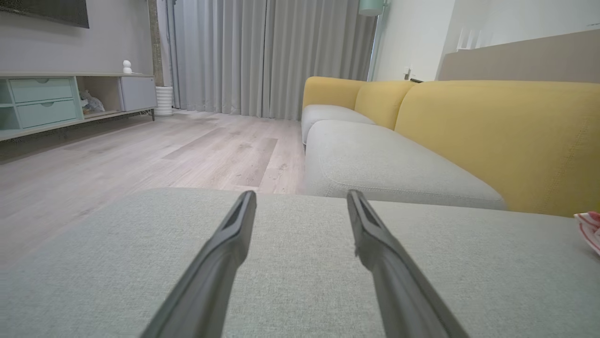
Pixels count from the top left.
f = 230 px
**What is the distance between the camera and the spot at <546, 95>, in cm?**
62.5 cm

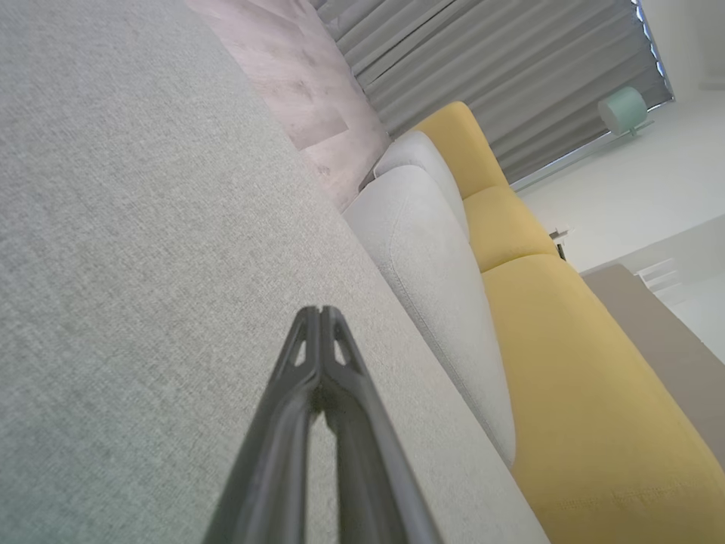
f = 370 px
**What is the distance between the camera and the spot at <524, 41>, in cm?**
309.7 cm

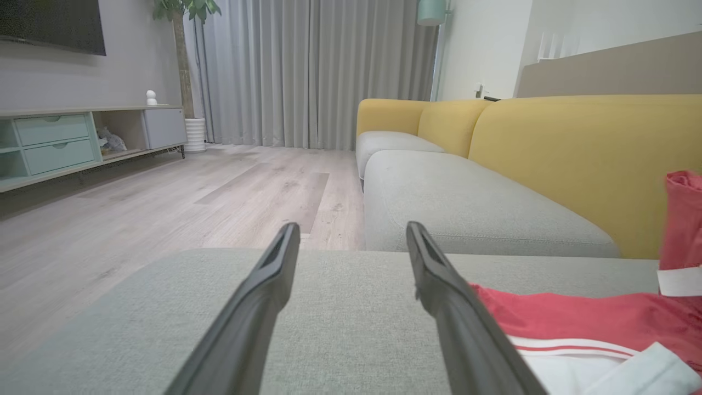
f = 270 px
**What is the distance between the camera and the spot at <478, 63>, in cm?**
213.6 cm

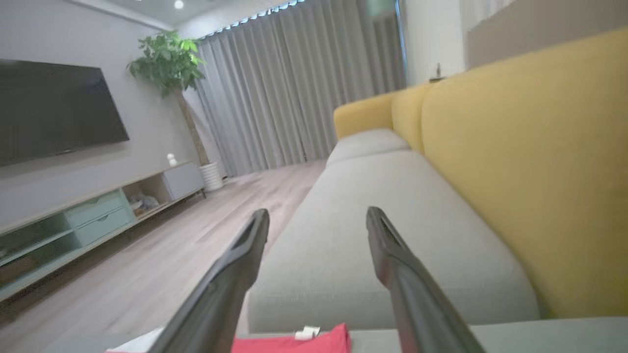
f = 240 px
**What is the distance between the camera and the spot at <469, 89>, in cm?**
69.3 cm

